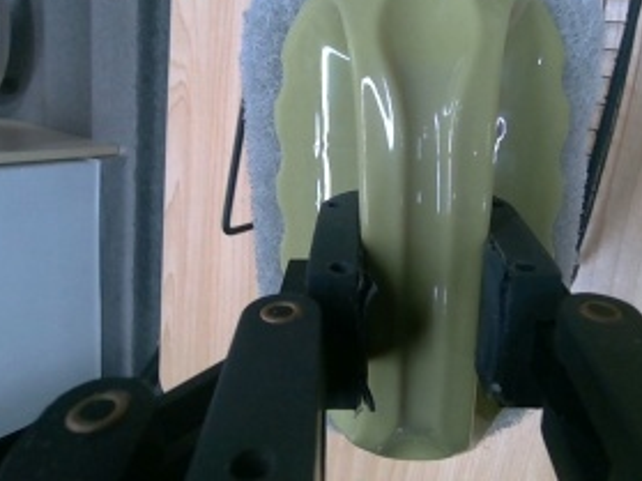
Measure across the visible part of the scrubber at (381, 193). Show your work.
Actual span ≈ 7.8 cm
Endpoints: (254, 193), (581, 193)
Span in pixels = 581 - 254 = 327 px
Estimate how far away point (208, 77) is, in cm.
38.4
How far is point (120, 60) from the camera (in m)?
1.361
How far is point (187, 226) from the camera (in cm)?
42.4
